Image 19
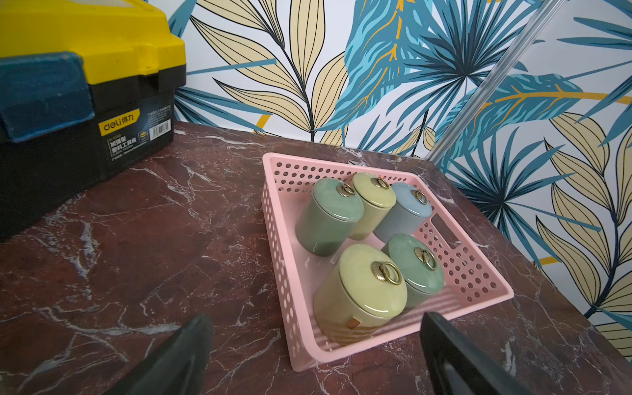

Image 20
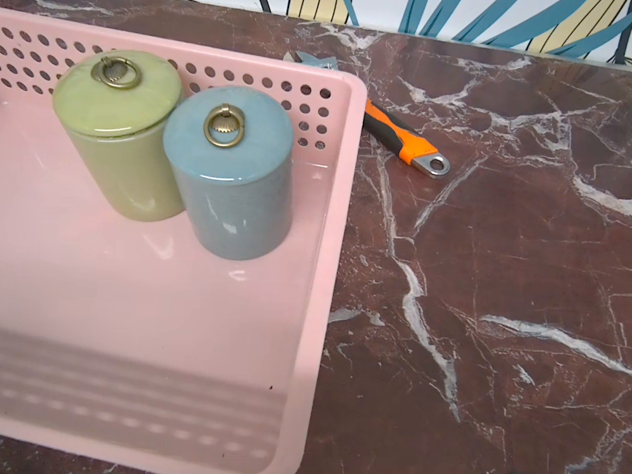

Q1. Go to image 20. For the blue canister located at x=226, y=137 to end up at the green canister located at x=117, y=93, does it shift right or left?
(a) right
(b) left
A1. (b)

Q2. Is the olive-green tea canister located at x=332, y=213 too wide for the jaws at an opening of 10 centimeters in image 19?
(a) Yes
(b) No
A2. (b)

